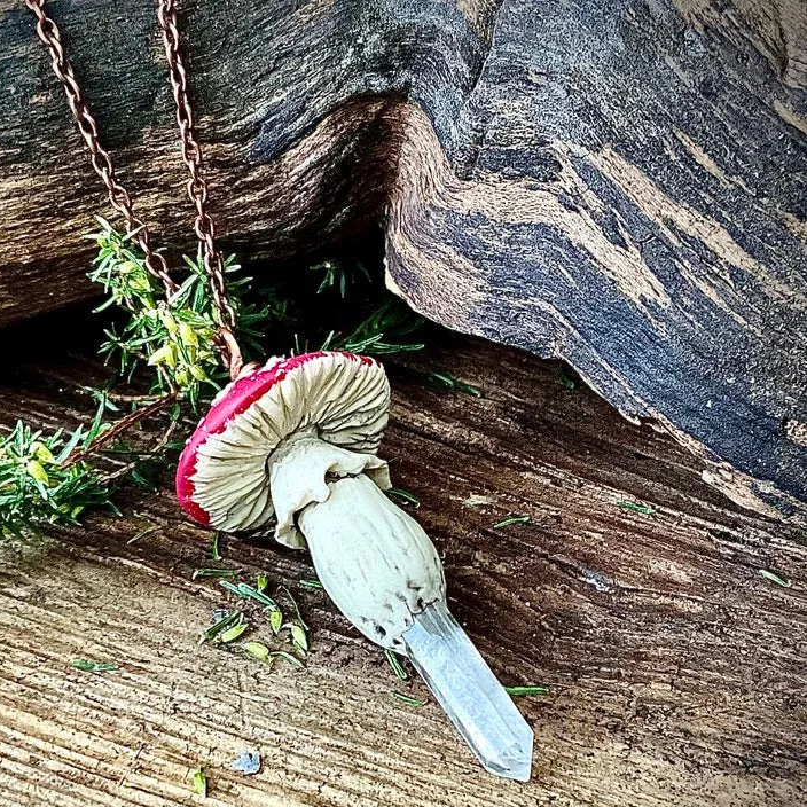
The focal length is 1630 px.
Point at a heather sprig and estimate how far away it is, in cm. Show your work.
Pixel: (165, 319)
Edges: (94, 236), (222, 383)
Size in the image = √((222 − 94)² + (383 − 236)²) = 195 px
Actual size ≈ 2.9 cm
Distance = focal length × actual size ÷ size in the image = 1630 × 2.9 ÷ 195 = 24.2 cm
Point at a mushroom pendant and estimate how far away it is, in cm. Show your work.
Pixel: (347, 526)
Edges: (237, 378), (526, 777)
Size in the image = √((526 − 237)² + (777 − 378)²) = 493 px
Actual size ≈ 6.9 cm
Distance = focal length × actual size ÷ size in the image = 1630 × 6.9 ÷ 493 = 22.8 cm
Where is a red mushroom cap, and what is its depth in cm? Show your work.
Pixel: (269, 423)
Edges: (178, 496), (377, 363)
Size in the image = √((377 − 178)² + (496 − 363)²) = 239 px
Actual size ≈ 3.4 cm
Distance = focal length × actual size ÷ size in the image = 1630 × 3.4 ÷ 239 = 23.2 cm
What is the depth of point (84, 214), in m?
0.250
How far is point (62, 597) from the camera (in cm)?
24.5
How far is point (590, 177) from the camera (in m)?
0.229
